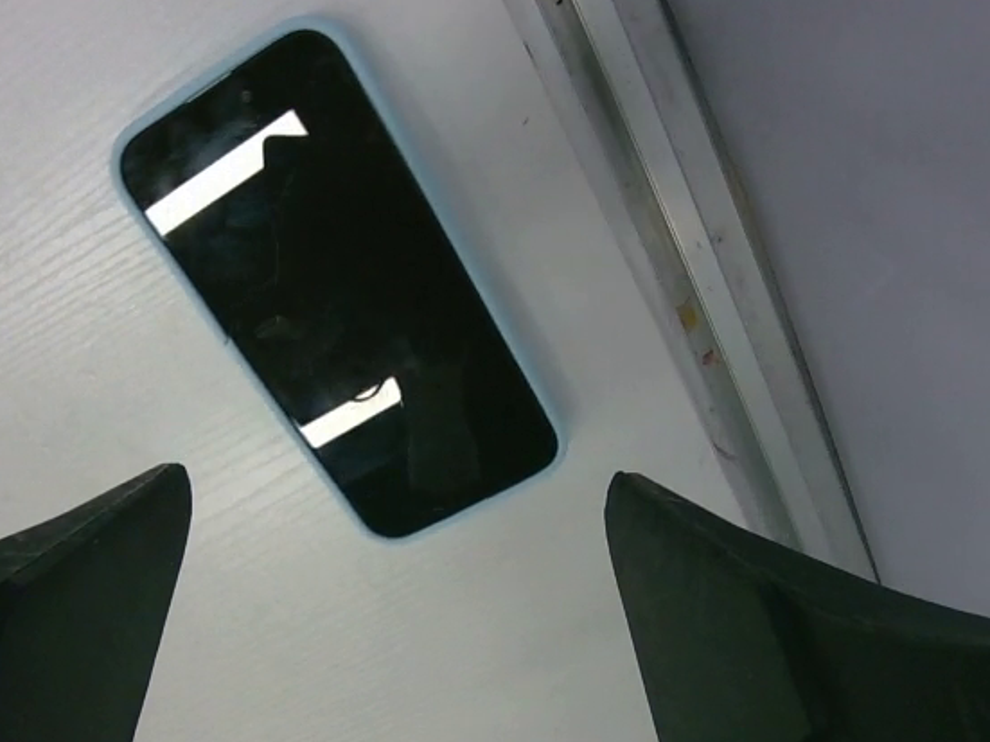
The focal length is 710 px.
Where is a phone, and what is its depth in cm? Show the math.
Pixel: (274, 182)
Edges: (211, 83), (482, 498)
Span in the image = √((482 − 211)² + (498 − 83)²) = 496 px
Physical span ≈ 14.6 cm
Depth = focal length × physical span / span in the image = 710 × 14.6 / 496 = 20.9 cm
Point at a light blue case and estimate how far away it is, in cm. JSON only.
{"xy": [304, 24], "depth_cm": 17.8}
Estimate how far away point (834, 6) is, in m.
0.14
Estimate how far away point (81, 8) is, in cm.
18.3
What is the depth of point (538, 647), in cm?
27.4
